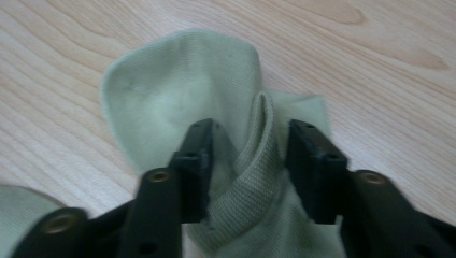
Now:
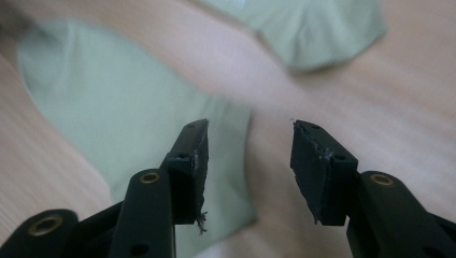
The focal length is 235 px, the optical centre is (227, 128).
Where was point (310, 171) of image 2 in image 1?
on the gripper
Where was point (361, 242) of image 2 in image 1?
on the gripper
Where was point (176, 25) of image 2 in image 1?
hidden
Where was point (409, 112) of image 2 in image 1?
out of view
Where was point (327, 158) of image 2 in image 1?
on the gripper
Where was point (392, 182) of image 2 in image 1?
on the gripper
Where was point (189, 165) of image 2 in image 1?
on the gripper
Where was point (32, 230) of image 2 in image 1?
on the gripper
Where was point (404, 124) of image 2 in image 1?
out of view
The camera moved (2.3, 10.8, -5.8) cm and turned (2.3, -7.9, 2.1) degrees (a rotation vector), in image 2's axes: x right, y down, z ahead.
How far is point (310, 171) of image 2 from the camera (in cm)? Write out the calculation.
Same point in image 1: it moves with the camera, so can't triangulate
Depth by eye: about 8.0 cm
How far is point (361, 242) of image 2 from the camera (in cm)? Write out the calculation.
Same point in image 1: it moves with the camera, so can't triangulate
Depth by eye: about 6.2 cm
